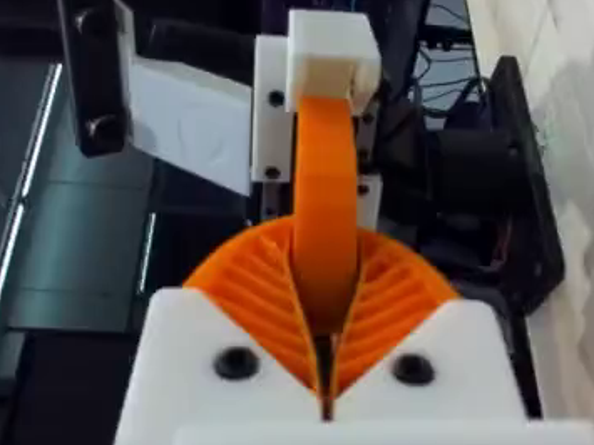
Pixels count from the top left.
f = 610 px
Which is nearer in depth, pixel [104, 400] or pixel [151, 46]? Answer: Pixel [151, 46].
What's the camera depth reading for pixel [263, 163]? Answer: 0.30 m.
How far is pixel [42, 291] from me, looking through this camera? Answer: 2.87 m.
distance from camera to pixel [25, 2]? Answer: 3.17 m.
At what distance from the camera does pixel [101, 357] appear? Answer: 1.83 m.
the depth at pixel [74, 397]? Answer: 1.75 m.
